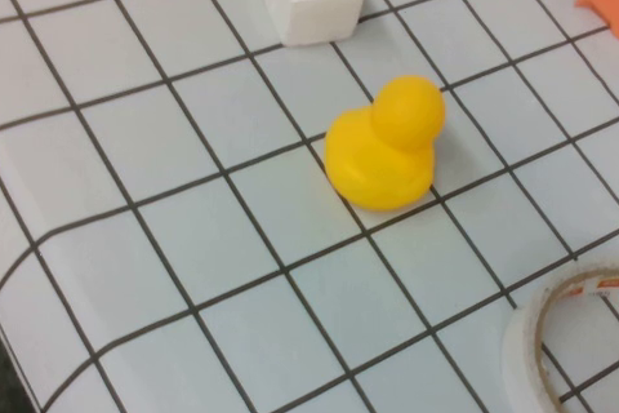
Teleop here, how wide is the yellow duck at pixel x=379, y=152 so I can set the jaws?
0.043 m
